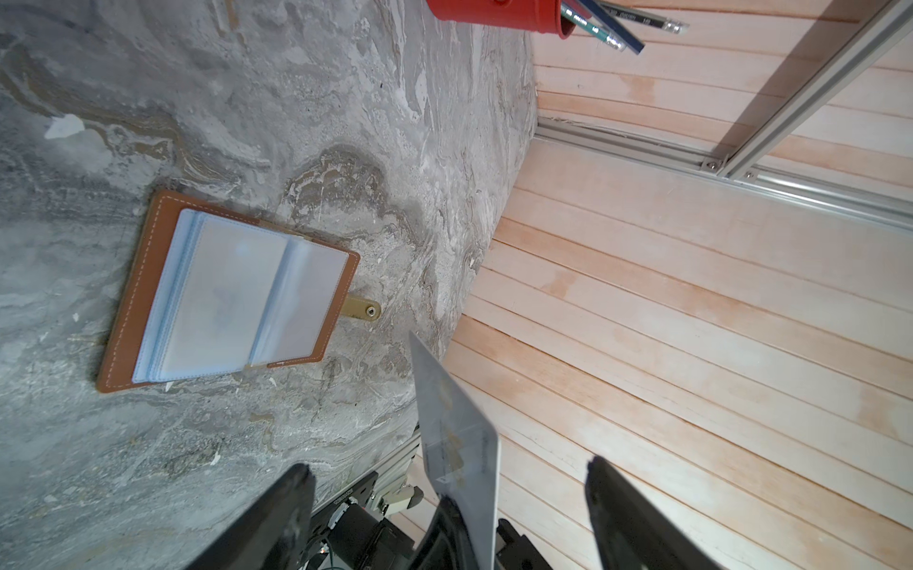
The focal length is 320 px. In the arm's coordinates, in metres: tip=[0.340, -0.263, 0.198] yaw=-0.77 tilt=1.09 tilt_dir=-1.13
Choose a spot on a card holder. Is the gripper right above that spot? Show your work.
Card holder: at (141, 296)
Spot straight below the gripper: (111, 267)
Offset right in the picture ≈ 0.001 m
Offset up in the picture ≈ -0.016 m
Picture right, in the arm's axes = (cos(yaw), sin(yaw)) = (cos(-0.77), sin(-0.77)) = (0.718, -0.696)
Picture up, in the arm's axes = (-sin(yaw), cos(yaw)) = (0.696, 0.718)
Move = offset right × picture right + offset up × picture up = 0.001 × (0.718, -0.696) + (-0.016) × (0.696, 0.718) = (-0.010, -0.012) m
Target = tip + move = (0.340, -0.263) + (-0.010, -0.012) = (0.330, -0.275) m
Length of the move = √((-0.010)² + (-0.012)²) = 0.016 m
Lined up (within 0.02 m)? 0.016 < 0.02, so yes
